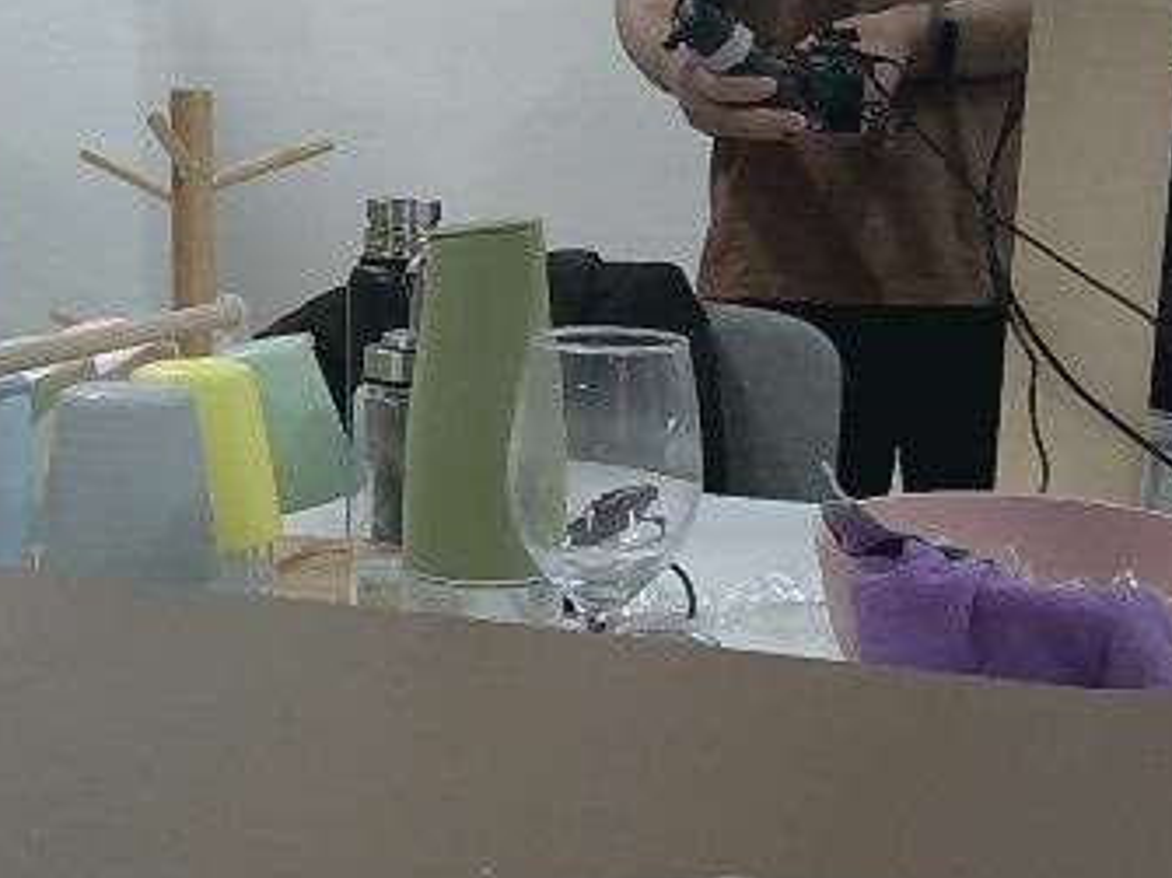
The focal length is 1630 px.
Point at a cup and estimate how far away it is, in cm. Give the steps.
Position in the image: (127, 473)
Endpoints: (46, 475), (203, 486)
Apparent span = √((203 - 46)² + (486 - 475)²) = 157 px
Physical span ≈ 6.3 cm
Depth = focal length · physical span / apparent span = 1630 · 6.3 / 157 = 65.4 cm
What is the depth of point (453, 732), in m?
0.462
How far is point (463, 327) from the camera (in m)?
0.662
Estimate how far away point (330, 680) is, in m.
0.502
